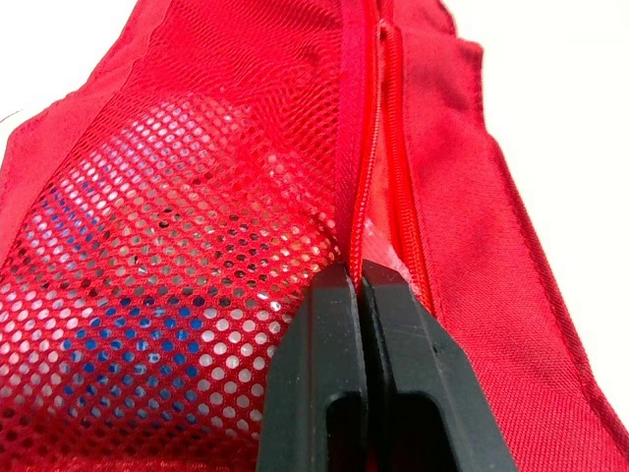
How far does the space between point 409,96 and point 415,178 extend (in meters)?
0.03

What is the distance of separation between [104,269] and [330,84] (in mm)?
88

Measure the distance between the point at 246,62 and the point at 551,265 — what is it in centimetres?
12.2

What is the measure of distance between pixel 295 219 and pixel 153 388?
5.1 cm

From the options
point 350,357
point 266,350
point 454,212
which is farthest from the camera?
point 454,212

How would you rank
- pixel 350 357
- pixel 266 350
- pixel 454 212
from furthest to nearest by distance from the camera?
pixel 454 212 → pixel 266 350 → pixel 350 357

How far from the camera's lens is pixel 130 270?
9.5cm

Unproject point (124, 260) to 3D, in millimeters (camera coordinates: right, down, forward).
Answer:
(-49, 5, 97)

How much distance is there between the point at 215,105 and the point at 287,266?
2.59 inches

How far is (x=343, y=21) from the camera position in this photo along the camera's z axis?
14.1 cm

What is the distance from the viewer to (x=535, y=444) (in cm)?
8.2

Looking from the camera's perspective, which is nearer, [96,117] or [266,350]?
[266,350]

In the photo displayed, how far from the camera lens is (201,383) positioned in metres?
0.08

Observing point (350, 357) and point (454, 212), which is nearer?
point (350, 357)

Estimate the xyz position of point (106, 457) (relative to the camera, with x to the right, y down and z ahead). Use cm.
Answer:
(-4.4, 4.6, 8.0)

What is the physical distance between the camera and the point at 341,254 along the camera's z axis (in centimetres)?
9.4

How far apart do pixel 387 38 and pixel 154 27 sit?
0.355ft

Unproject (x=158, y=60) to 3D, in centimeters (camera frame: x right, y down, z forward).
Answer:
(-6.5, -7.2, 15.4)

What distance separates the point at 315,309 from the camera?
0.228 ft

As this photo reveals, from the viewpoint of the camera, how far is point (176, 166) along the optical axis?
4.47 inches

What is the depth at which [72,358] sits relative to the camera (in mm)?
85

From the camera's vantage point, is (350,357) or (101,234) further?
(101,234)

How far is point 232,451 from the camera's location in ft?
0.26
